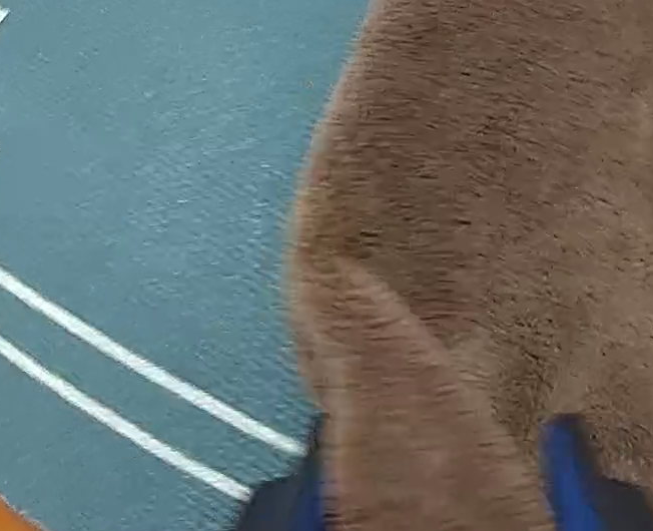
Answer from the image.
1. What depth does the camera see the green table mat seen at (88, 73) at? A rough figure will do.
6 in
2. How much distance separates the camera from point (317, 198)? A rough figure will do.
5 in
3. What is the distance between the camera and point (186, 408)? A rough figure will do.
5 in
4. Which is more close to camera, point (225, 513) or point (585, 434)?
Point (585, 434)
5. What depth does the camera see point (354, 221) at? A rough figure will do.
5 in
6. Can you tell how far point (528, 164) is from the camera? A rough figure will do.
5 in
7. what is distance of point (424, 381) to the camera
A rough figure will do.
5 in
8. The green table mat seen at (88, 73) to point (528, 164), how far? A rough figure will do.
5 in
